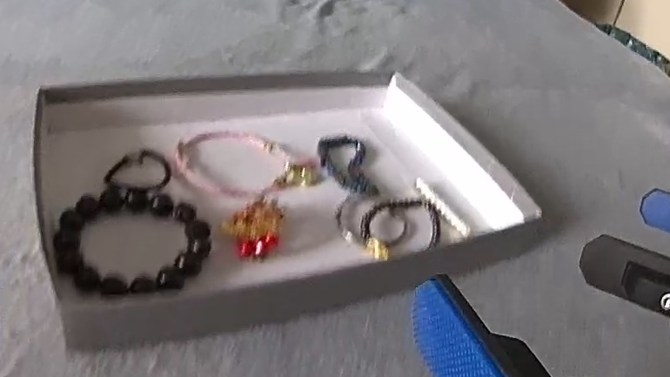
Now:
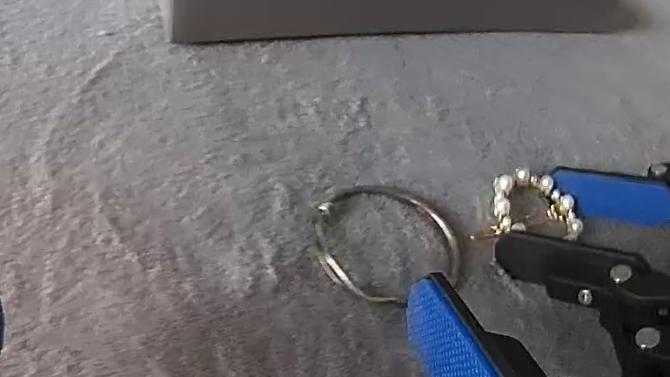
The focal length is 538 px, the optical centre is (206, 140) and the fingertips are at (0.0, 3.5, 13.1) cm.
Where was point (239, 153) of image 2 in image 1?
out of view
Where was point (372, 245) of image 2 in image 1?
out of view
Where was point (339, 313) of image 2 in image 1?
out of view
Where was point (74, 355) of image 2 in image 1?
out of view
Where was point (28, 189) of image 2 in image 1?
out of view
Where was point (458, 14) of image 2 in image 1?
[352, 293]
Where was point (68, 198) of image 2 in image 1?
out of view
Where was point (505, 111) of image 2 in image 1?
out of view
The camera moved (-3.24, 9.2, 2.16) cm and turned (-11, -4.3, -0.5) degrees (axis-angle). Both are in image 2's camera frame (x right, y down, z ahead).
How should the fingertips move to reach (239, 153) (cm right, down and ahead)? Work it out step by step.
In image 1: out of view, so can't triangulate
Depth by eye ≈ 18.5 cm
Right of the camera = (x - centre x) * depth / focal length = (239 - 206) * 18.5 / 538 = 1.1 cm
Down from the camera = (y - centre y) * depth / focal length = (153 - 140) * 18.5 / 538 = 0.4 cm
Offset = (right, down, depth) - fingertips = (1.1, 0.4, 18.5) - (0.0, 3.5, 13.1) = (1.1, -3.1, 5.4) cm
Between the fingers? no
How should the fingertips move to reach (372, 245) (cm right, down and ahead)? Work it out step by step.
In image 1: out of view, so can't triangulate
Depth by eye ≈ 16.1 cm
Right of the camera ≈ 5.2 cm
Down from the camera ≈ 3.3 cm
Offset = (right, down, depth) - fingertips = (5.2, 3.3, 16.1) - (0.0, 3.5, 13.1) = (5.2, -0.2, 3.0) cm
Between the fingers? no
